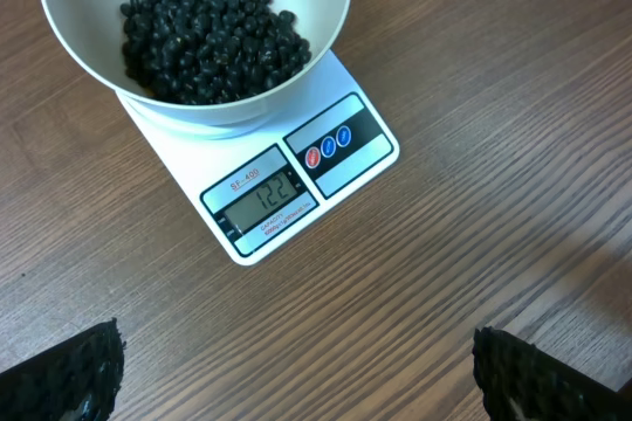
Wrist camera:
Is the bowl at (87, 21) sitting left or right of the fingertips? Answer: Left.
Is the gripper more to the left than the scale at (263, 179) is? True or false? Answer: False.
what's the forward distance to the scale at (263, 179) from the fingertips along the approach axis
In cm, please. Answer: 18.4 centimeters.
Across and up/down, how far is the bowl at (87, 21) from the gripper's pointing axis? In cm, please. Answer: 13.0 centimeters to the left; 7.5 centimeters up.
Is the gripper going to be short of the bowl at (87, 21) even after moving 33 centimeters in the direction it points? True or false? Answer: False.
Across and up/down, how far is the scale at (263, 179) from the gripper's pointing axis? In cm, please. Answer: 3.1 centimeters to the left; 2.7 centimeters down.
